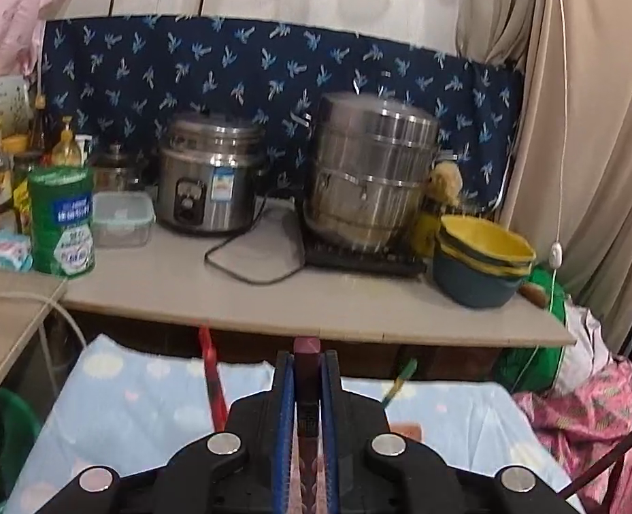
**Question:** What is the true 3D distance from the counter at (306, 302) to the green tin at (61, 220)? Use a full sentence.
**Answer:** The straight-line distance between the counter at (306, 302) and the green tin at (61, 220) is 467 millimetres.

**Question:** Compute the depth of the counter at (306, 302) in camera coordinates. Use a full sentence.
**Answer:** The camera's distance to the counter at (306, 302) comes out to 774 millimetres.

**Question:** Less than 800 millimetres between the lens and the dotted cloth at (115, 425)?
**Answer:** yes

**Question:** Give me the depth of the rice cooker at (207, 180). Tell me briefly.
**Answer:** The depth at the rice cooker at (207, 180) is 872 millimetres.

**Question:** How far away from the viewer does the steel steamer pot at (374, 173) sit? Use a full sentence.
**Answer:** The range from the camera to the steel steamer pot at (374, 173) is 829 millimetres.

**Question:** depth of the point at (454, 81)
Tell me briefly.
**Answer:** The depth at the point at (454, 81) is 1120 millimetres.

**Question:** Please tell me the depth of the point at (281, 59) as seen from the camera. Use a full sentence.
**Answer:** In this image, the depth of the point at (281, 59) is roughly 1041 millimetres.

